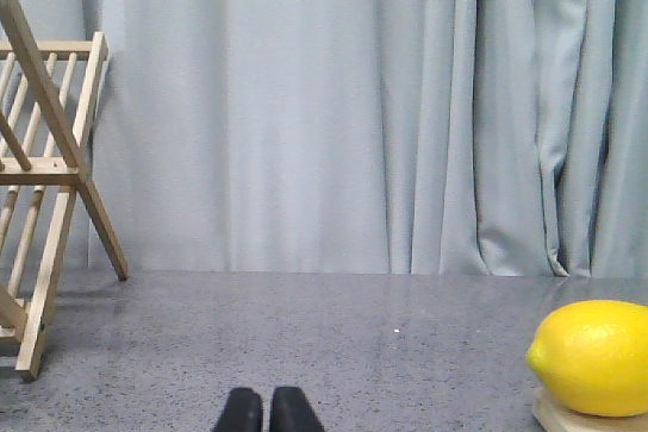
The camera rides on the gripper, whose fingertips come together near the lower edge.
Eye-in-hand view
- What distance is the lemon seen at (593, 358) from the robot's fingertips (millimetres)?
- 261 mm
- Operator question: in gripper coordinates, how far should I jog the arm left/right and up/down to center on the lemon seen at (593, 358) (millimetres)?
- 174 mm right and 86 mm down
